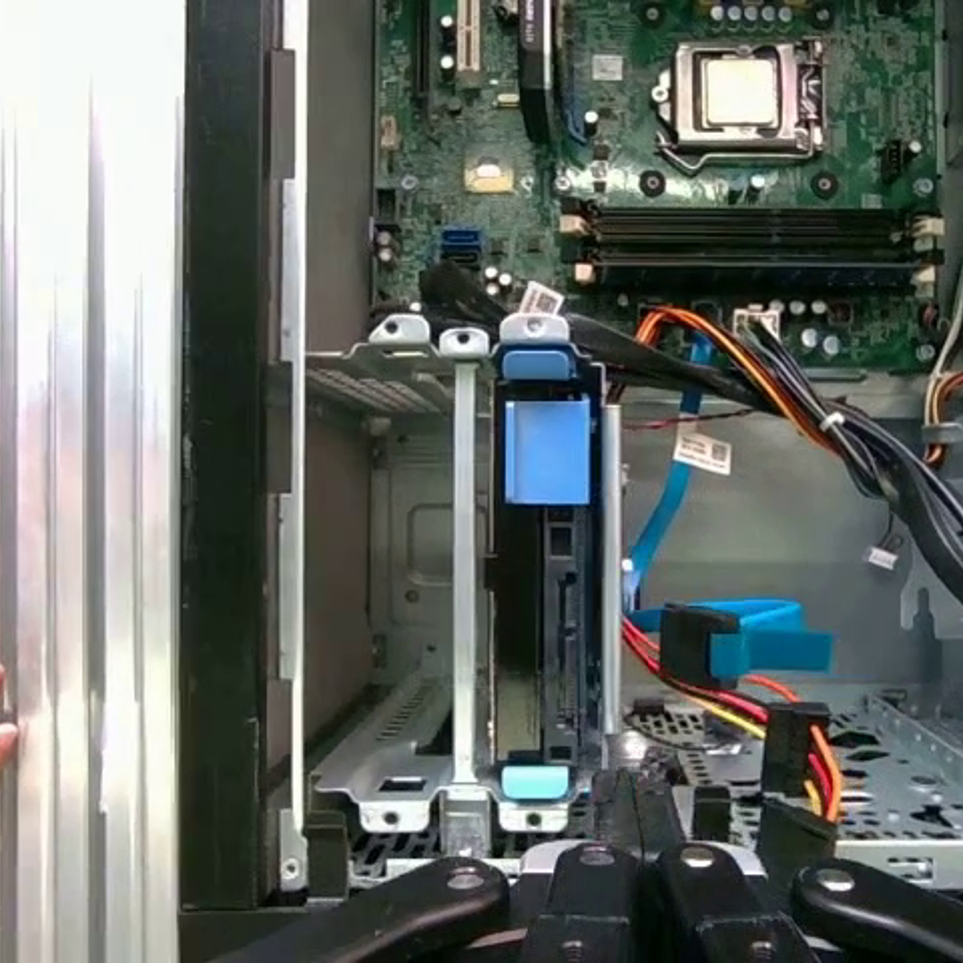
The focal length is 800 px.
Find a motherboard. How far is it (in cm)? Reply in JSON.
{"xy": [620, 159], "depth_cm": 34.3}
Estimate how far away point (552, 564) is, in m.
0.206
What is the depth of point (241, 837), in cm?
18.3
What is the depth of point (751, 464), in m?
0.362
